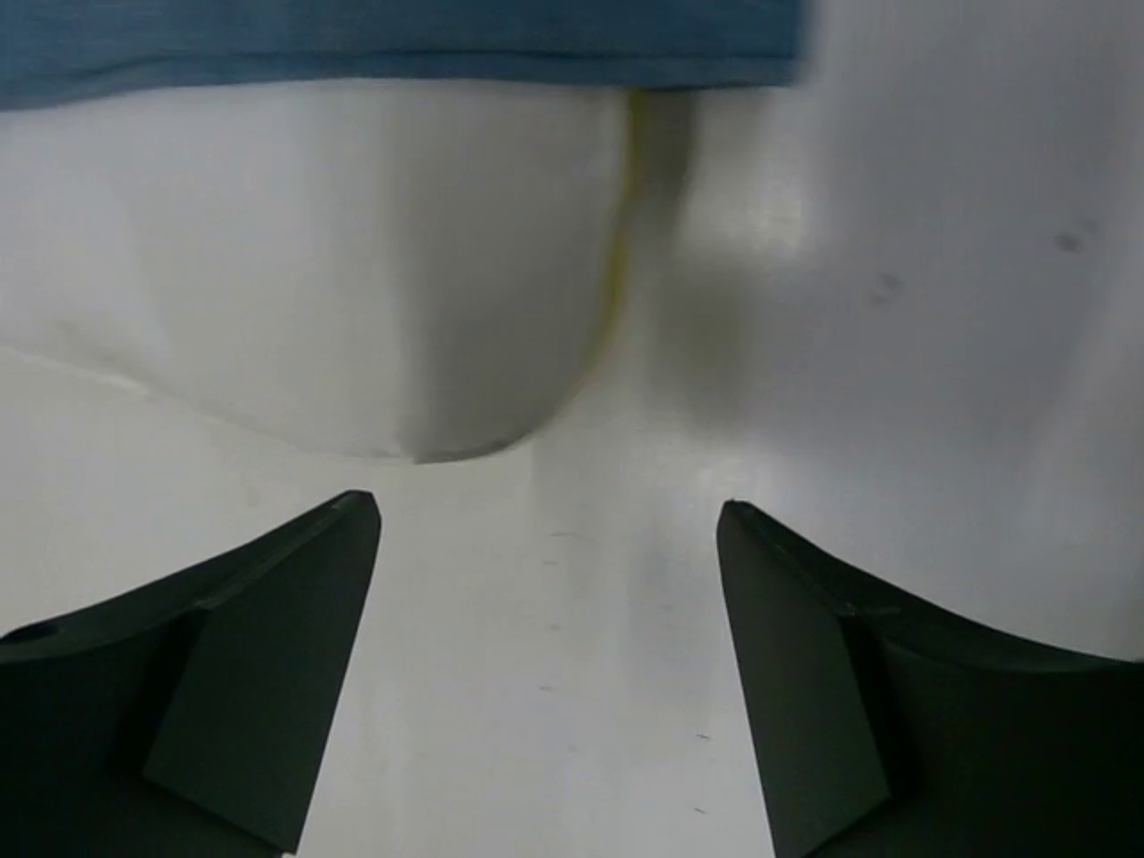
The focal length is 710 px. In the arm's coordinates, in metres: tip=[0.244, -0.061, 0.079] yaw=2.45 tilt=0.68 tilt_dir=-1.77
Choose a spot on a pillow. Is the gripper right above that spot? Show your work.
Pillow: pixel (360, 269)
Spot straight below the gripper: (633, 429)
Offset right in the picture ≈ -0.029 m
Offset up in the picture ≈ 0.052 m
Picture right, in the arm's axes = (cos(yaw), sin(yaw)) = (cos(2.45), sin(2.45)) = (-0.770, 0.638)
Picture up, in the arm's axes = (-sin(yaw), cos(yaw)) = (-0.638, -0.770)
Move = offset right × picture right + offset up × picture up = -0.029 × (-0.770, 0.638) + 0.052 × (-0.638, -0.770) = (-0.011, -0.059) m
New position = tip + move = (0.244, -0.061) + (-0.011, -0.059) = (0.233, -0.120) m
Distance to move = √((-0.011)² + (-0.059)²) = 0.060 m
Lined up (within 0.02 m)? 0.060 ≥ 0.02, so no
